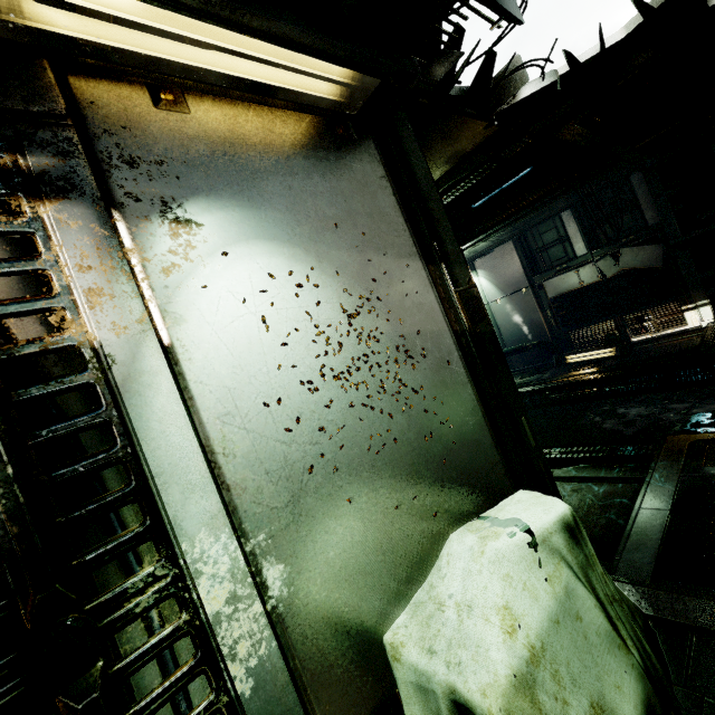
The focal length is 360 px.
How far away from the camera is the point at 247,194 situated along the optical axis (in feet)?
5.23

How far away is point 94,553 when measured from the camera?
100 centimetres

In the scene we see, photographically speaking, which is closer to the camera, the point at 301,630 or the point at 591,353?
the point at 301,630

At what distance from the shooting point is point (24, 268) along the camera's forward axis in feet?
3.49

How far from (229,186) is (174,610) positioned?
1.58 m

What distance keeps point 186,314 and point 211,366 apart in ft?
0.70

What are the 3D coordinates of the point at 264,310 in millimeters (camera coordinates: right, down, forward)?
(-393, -200, 1505)

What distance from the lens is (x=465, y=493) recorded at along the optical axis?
6.46ft

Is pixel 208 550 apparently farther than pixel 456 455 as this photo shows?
No

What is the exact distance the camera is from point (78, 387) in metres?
1.07

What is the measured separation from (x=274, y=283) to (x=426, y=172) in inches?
64.0

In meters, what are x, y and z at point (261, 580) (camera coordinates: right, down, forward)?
(-0.33, 0.78, 1.24)

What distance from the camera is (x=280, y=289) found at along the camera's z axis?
1.58 m

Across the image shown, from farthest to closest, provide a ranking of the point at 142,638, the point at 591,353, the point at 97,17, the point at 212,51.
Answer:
the point at 591,353, the point at 212,51, the point at 97,17, the point at 142,638

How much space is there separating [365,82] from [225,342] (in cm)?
162

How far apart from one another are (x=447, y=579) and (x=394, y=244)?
170 centimetres

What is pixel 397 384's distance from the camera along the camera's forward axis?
1.86 m

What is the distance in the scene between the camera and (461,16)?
244 cm

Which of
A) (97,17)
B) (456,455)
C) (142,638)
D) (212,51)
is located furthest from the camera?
(456,455)

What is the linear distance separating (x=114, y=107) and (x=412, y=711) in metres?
2.29

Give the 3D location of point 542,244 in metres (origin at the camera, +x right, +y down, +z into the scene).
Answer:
(5.99, -3.67, 11.59)

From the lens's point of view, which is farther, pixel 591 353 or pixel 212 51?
pixel 591 353

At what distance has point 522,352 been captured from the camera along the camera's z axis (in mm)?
12531
